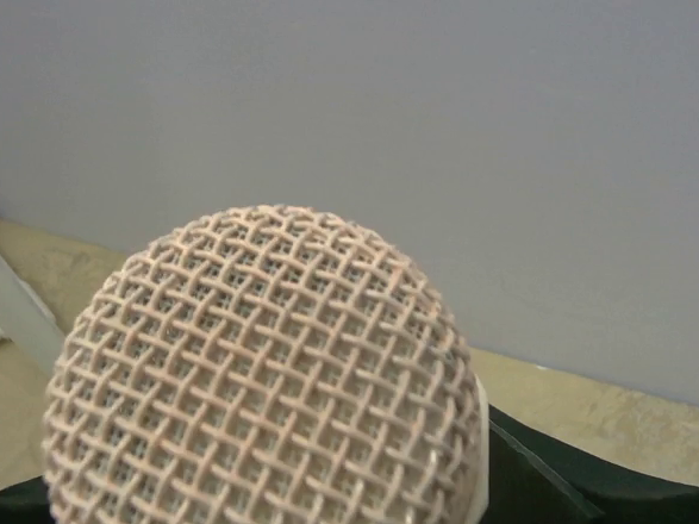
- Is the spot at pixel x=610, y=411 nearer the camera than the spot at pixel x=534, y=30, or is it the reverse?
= spot at pixel x=534, y=30
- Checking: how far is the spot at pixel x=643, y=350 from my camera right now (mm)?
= 460
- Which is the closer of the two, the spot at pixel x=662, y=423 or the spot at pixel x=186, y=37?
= spot at pixel x=186, y=37
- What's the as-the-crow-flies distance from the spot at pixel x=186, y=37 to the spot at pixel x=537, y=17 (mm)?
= 251
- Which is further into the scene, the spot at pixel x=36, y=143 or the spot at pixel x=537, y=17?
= spot at pixel x=36, y=143
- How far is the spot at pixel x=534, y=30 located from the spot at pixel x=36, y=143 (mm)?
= 499
